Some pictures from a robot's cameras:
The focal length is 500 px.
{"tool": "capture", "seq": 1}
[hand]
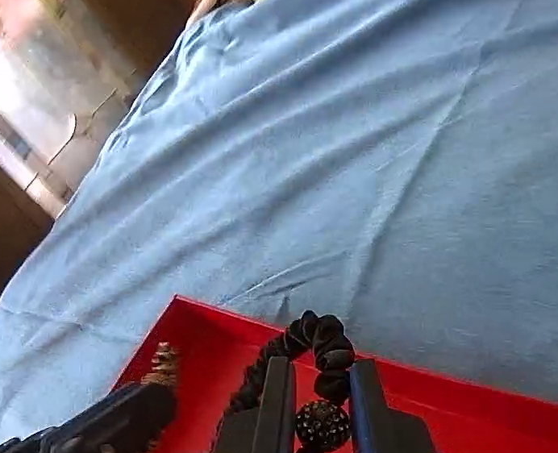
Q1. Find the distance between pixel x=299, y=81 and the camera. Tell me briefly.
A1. Around 44.0 centimeters.

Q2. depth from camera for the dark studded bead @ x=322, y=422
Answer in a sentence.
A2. Its depth is about 11.1 centimeters.

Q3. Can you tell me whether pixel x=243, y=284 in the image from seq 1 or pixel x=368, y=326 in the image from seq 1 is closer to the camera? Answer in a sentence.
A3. Pixel x=368, y=326 in the image from seq 1 is in front.

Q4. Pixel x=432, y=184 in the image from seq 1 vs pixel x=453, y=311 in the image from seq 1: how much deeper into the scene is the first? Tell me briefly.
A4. Approximately 6.3 centimeters.

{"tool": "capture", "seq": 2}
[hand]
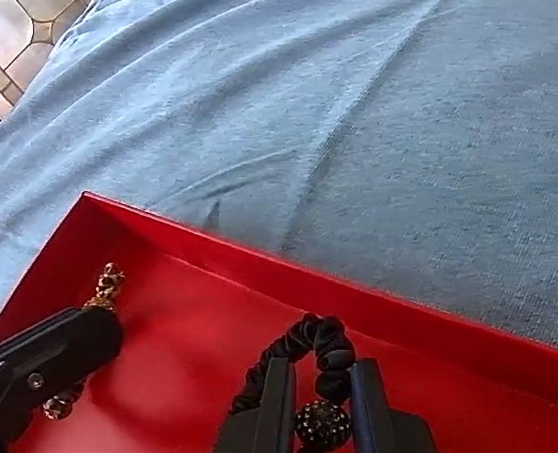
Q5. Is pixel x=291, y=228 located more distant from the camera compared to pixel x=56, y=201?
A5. no

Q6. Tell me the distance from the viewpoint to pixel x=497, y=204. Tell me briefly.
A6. 17.0 centimeters from the camera.

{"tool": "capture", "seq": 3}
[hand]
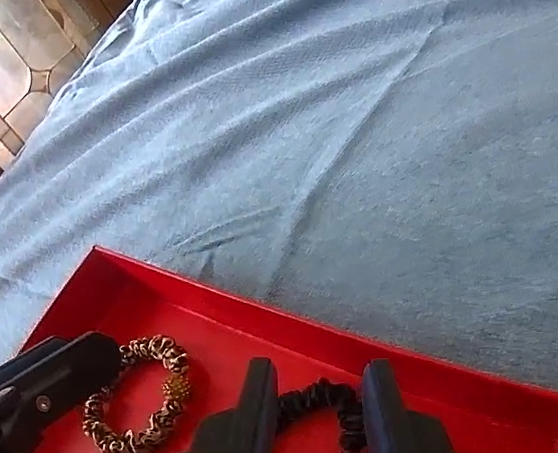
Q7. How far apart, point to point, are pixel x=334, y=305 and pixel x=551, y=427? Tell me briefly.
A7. ~10.7 centimeters

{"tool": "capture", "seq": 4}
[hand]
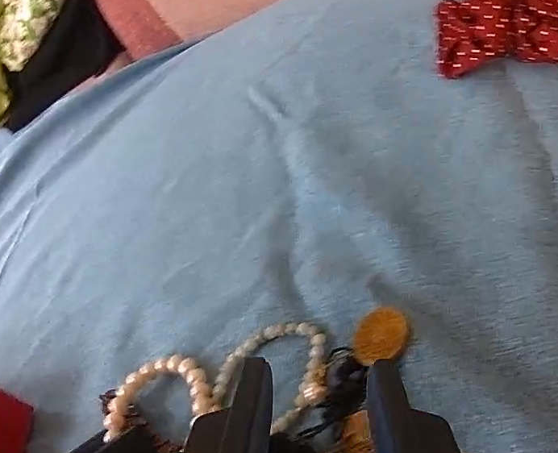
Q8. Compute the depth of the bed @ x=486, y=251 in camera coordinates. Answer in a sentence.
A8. That's 19.3 centimeters.

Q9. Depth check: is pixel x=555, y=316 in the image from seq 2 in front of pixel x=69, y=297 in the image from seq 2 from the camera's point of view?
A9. yes

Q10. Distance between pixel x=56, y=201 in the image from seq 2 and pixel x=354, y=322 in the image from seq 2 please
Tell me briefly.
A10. About 22.8 centimeters, straight-line.

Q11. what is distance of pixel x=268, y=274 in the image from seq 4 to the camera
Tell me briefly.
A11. Approximately 25.5 centimeters.

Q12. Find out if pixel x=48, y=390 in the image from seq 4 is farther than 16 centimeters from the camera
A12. yes

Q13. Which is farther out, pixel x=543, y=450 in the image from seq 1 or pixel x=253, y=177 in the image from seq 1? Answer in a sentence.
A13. Pixel x=253, y=177 in the image from seq 1, it's more distant.

